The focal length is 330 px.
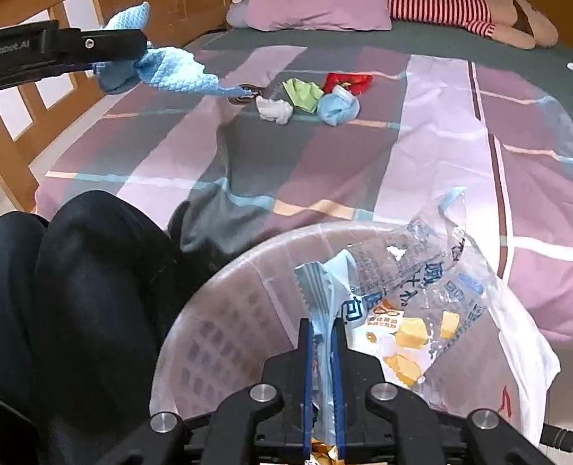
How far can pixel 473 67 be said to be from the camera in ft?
2.04

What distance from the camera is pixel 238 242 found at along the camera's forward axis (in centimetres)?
36.5

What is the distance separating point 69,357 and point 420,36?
43.84 inches

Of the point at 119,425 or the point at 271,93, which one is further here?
the point at 271,93

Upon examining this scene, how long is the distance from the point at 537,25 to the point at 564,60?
165 millimetres

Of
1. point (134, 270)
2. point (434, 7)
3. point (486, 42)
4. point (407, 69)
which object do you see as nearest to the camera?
point (134, 270)

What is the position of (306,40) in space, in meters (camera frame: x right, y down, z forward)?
(0.043, -0.573, 0.852)

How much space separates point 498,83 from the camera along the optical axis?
0.56 meters

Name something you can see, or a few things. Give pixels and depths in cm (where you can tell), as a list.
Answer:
- bed (435, 157): 40.1 cm
- lined bin (222, 306): 28.8 cm
- clear snack wrapper (413, 284)

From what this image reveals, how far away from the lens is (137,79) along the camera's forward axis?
0.612 ft

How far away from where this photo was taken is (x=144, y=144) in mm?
535

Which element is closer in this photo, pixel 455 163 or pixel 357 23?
pixel 455 163

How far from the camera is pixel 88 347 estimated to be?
0.651 ft

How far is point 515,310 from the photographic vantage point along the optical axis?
186mm

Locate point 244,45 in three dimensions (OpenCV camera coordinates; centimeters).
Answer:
(-14.4, -56.9, 87.9)

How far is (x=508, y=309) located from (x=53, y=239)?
14.47 inches

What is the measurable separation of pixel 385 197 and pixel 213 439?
1.109ft

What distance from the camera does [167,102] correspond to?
2.122ft
